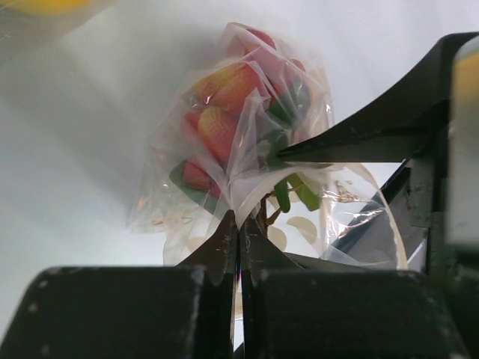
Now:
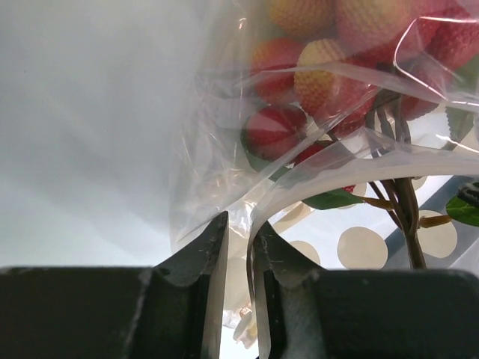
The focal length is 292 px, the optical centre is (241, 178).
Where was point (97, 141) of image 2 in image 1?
[90, 148]
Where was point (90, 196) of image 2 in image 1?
[82, 188]
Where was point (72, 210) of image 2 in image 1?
[68, 198]
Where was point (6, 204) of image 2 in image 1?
[23, 190]
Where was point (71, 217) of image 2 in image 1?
[67, 203]
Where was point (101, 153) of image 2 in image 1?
[92, 157]
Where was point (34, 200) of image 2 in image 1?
[42, 189]
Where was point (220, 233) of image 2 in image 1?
on the gripper
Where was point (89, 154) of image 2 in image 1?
[84, 157]
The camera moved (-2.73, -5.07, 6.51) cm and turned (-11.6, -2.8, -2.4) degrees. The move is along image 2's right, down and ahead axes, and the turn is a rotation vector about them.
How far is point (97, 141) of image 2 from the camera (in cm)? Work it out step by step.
In image 1: (90, 148)
Lens distortion: small
With the camera's turn undone = (90, 148) rotated by (11.6, 2.8, 2.4) degrees = (104, 81)
Shift in y = 81 - 141 = -60 px
Pixels from centre = 81 - 178 = -97 px
Depth = (focal length * move down - pixels from centre * move ahead) / shift = (292 * (-5.07) - (-97) * 6.51) / (-60) = (-1480.44 - (-631.47)) / (-60) = -848.97 / (-60) = 14.1 cm
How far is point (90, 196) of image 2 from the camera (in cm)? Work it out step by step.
In image 1: (82, 188)
Lens distortion: small
With the camera's turn undone = (82, 188) rotated by (11.6, 2.8, 2.4) degrees = (99, 123)
Shift in y = 123 - 196 = -73 px
Pixels from centre = 123 - 178 = -55 px
Depth = (focal length * move down - pixels from centre * move ahead) / shift = (292 * (-5.07) - (-55) * 6.51) / (-73) = (-1480.44 - (-358.05)) / (-73) = -1122.39 / (-73) = 15.4 cm
